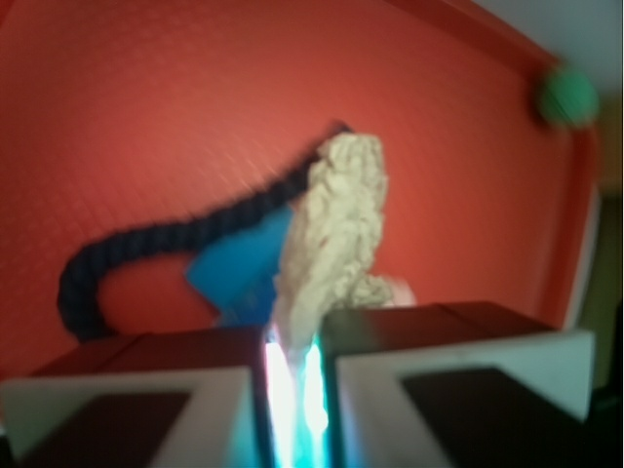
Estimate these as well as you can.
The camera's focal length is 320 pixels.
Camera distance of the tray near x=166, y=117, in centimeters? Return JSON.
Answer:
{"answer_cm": 16.0}
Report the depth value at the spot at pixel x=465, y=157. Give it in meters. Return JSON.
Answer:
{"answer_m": 0.200}
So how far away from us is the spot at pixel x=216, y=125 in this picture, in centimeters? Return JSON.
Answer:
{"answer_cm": 16.5}
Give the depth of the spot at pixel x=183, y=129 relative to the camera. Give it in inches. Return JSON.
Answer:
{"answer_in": 6.4}
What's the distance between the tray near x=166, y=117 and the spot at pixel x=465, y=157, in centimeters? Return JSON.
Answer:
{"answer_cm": 17.8}
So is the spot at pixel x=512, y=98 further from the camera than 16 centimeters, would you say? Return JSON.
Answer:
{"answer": true}
